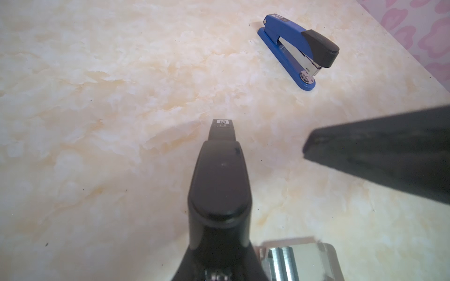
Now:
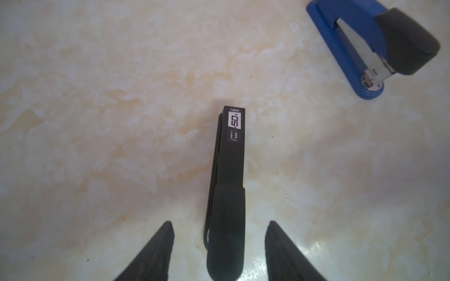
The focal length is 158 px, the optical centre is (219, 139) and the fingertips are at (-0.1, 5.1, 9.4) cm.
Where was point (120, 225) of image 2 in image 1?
[94, 198]
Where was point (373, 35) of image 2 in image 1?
[302, 44]
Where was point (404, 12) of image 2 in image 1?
[316, 31]
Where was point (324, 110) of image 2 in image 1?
[280, 96]
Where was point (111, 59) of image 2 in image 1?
[93, 47]
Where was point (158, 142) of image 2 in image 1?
[141, 116]
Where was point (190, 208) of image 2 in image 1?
[176, 174]
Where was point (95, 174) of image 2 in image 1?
[67, 147]
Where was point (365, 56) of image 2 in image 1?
[300, 60]
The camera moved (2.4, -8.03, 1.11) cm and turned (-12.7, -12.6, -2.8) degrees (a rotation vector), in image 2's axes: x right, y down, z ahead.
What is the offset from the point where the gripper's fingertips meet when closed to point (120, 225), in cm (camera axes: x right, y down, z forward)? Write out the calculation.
Match in image 1: (94, 198)
Lens distortion: small
Without the rotation = (94, 198) rotated by (12.7, 12.6, 2.8) degrees = (146, 151)
Disparity in y = 151 - 225 = -74 px
Pixels from centre = 151 - 139 = 12 px
Depth = (focal length × move down - pixels from centre × move ahead) / disparity = (158 × (-8.03) - 12 × 1.11) / (-74) = (-1268.74 - 13.32) / (-74) = -1282.06 / (-74) = 17.3 cm
Right of the camera ≈ -10.9 cm
Down from the camera ≈ 8.8 cm
Offset = (right, down, depth) - fingertips = (-10.9, 8.8, 17.3) - (-0.1, 5.1, 9.4) = (-10.8, 3.7, 7.9) cm
Would closing now pinch that exact spot? no
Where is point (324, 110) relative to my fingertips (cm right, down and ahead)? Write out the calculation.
Match in image 1: (280, 96)
Lens distortion: small
Without the rotation = (280, 96) rotated by (12.7, 12.6, 2.8) degrees = (337, 51)
Disparity in y = 51 - 110 = -59 px
Pixels from centre = 51 - 139 = -88 px
Depth = (focal length × move down - pixels from centre × move ahead) / disparity = (158 × (-8.03) - (-88) × 1.11) / (-59) = (-1268.74 - (-97.68)) / (-59) = -1171.06 / (-59) = 19.8 cm
Right of the camera = (x - centre x) × depth / focal length = (324 - 219) × 19.8 / 158 = 13.2 cm
Down from the camera = (y - centre y) × depth / focal length = (110 - 139) × 19.8 / 158 = -3.6 cm
Offset = (right, down, depth) - fingertips = (13.2, -3.6, 19.8) - (-0.1, 5.1, 9.4) = (13.3, -8.7, 10.4) cm
Would closing now pinch that exact spot? no
